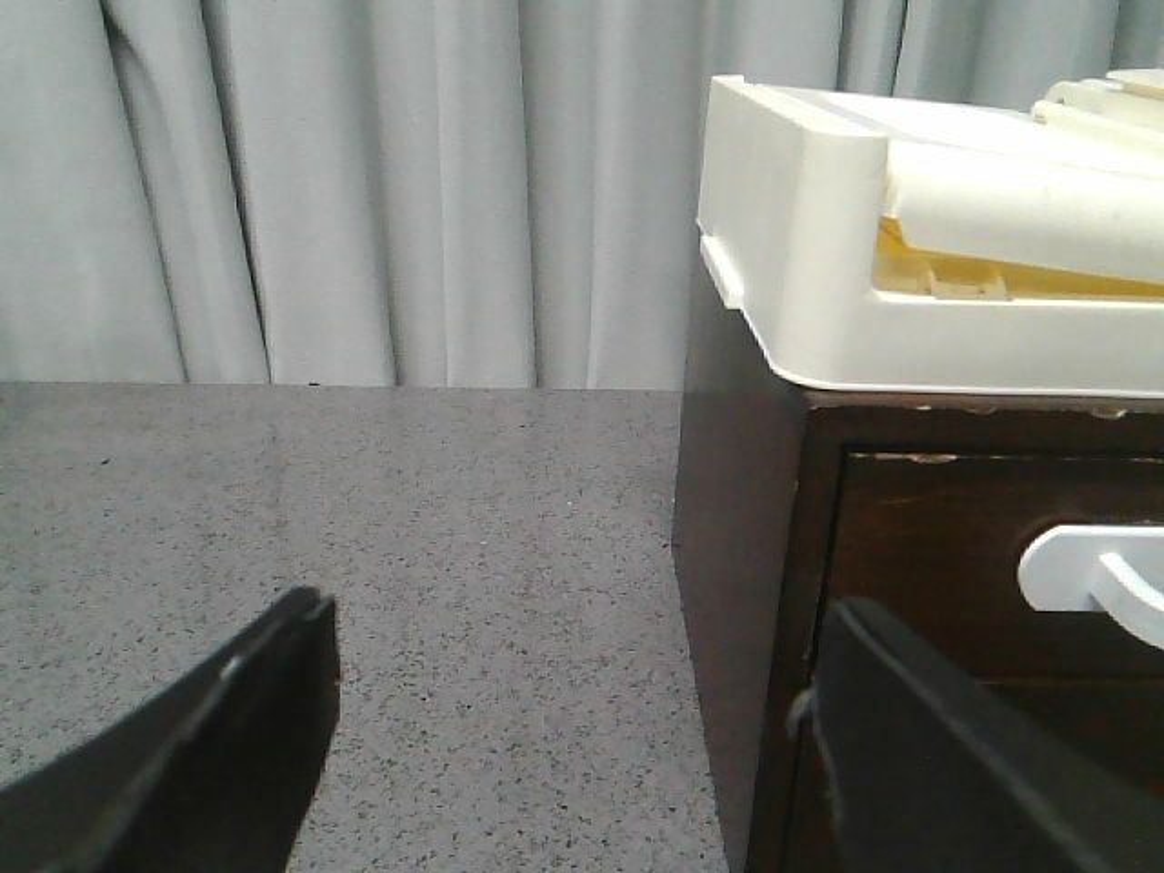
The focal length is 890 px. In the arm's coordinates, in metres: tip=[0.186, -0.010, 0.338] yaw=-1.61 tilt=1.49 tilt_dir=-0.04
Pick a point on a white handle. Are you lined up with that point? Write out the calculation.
White handle: at (1081, 568)
Going straight down, the gripper lands: below the picture
Offset right in the picture ~ 0.150 m
Offset up in the picture ~ 0.127 m
Picture right, in the arm's axes = (cos(yaw), sin(yaw)) = (cos(-1.61), sin(-1.61)) = (-0.039, -0.999)
Picture up, in the arm's axes = (-sin(yaw), cos(yaw)) = (0.999, -0.039)
Move = offset right * picture right + offset up * picture up = 0.150 * (-0.039, -0.999) + 0.127 * (0.999, -0.039) = (0.121, -0.155) m
Target = tip + move = (0.186, -0.010) + (0.121, -0.155) = (0.307, -0.165) m
Length of the move = sqrt(0.121**2 + (-0.155)**2) = 0.197 m
Lined up (within 0.02 m)? 0.197 >= 0.02, so no
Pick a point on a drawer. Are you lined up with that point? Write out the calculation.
Drawer: at (932, 535)
Going straight down, the gripper lands: below the picture
Offset right in the picture ~ 0.107 m
Offset up in the picture ~ 0.132 m
Picture right, in the arm's axes = (cos(yaw), sin(yaw)) = (cos(-1.61), sin(-1.61)) = (-0.039, -0.999)
Picture up, in the arm's axes = (-sin(yaw), cos(yaw)) = (0.999, -0.039)
Move = offset right * picture right + offset up * picture up = 0.107 * (-0.039, -0.999) + 0.132 * (0.999, -0.039) = (0.128, -0.112) m
Target = tip + move = (0.186, -0.010) + (0.128, -0.112) = (0.314, -0.122) m
Length of the move = sqrt(0.128**2 + (-0.112)**2) = 0.170 m
Lined up (within 0.02 m)? 0.170 >= 0.02, so no
